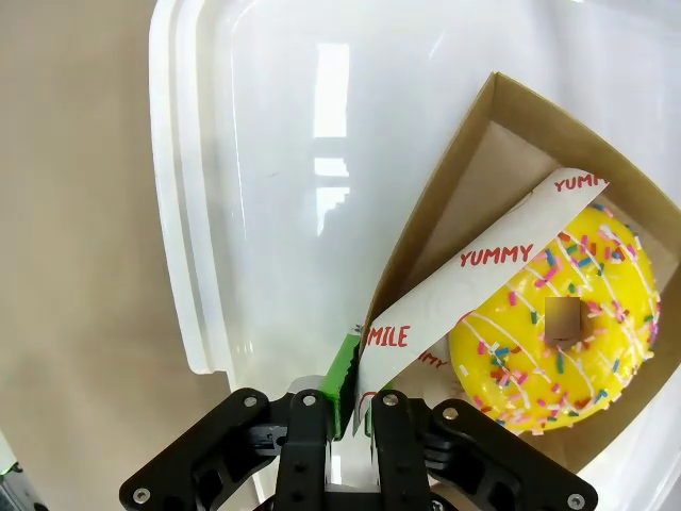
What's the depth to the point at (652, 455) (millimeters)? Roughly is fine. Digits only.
180

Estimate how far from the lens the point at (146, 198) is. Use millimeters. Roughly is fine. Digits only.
162

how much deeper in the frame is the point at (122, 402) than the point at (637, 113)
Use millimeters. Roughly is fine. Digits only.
65

